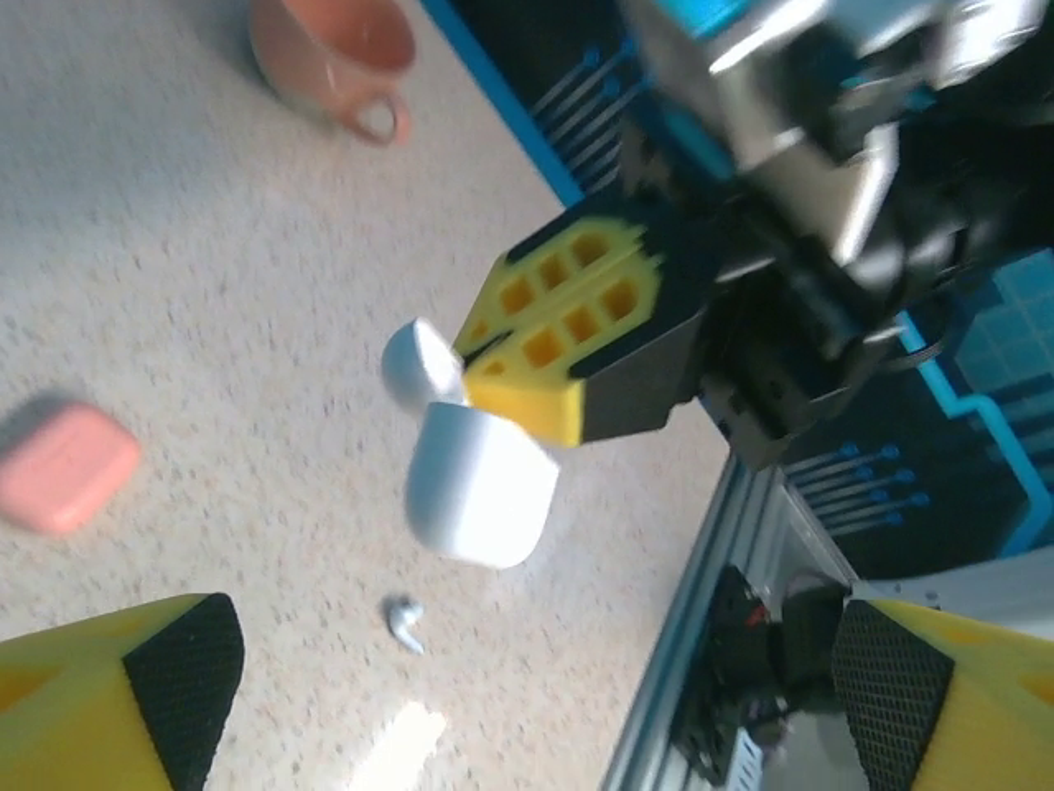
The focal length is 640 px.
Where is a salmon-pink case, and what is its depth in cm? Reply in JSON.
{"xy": [63, 473], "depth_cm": 28.4}
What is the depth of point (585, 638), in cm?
48.7
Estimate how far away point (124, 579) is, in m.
0.303
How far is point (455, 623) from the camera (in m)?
0.416
